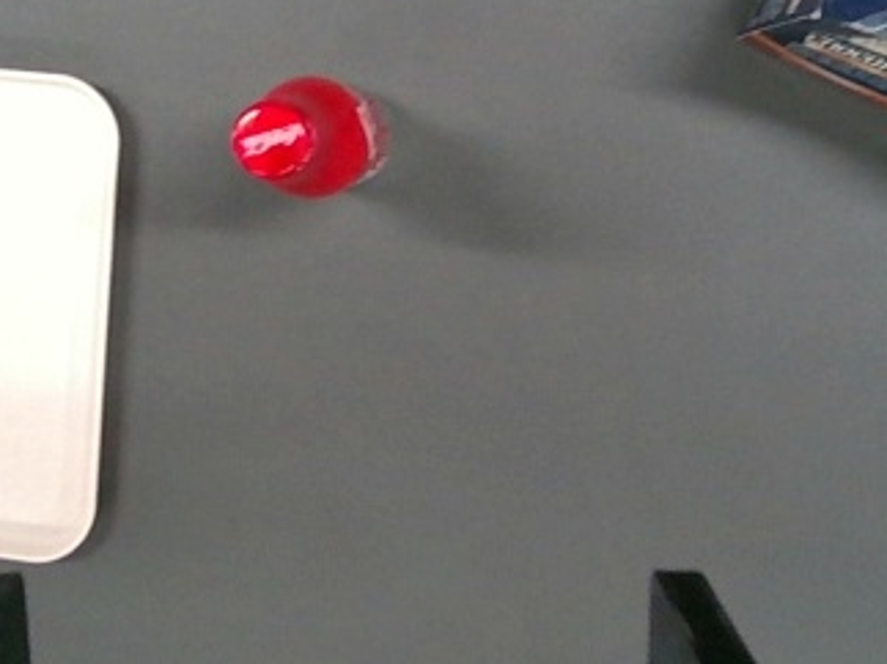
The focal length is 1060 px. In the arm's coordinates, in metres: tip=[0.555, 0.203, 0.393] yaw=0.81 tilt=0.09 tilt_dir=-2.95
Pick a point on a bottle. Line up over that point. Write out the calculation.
Bottle: pixel (311, 138)
Where the gripper would land: (436, 269)
Error right in the picture ≈ -0.037 m
Error up in the picture ≈ 0.068 m
Picture right, in the arm's axes = (cos(yaw), sin(yaw)) = (cos(0.81), sin(0.81)) = (0.689, 0.724)
Picture up, in the arm's axes = (-sin(yaw), cos(yaw)) = (-0.724, 0.689)
Move = error right × picture right + error up × picture up = -0.037 × (0.689, 0.724) + 0.068 × (-0.724, 0.689) = (-0.075, 0.020) m
Target = tip + move = (0.555, 0.203) + (-0.075, 0.020) = (0.480, 0.223) m
Length of the move = √((-0.075)² + 0.020²) = 0.078 m
Lined up before moving (within 0.02 m)? 0.078 ≥ 0.02, so no
